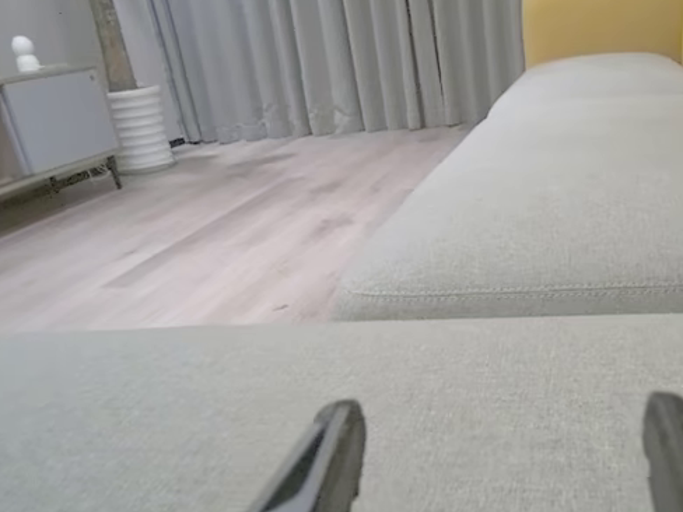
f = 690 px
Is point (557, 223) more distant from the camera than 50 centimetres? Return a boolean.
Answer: true
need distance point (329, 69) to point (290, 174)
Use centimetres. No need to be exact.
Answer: 106 centimetres
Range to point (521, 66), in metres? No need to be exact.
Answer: 3.54 metres
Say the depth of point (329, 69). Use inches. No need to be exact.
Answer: 153 inches
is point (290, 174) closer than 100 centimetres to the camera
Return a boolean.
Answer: false
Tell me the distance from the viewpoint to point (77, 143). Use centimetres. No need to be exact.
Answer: 302 centimetres
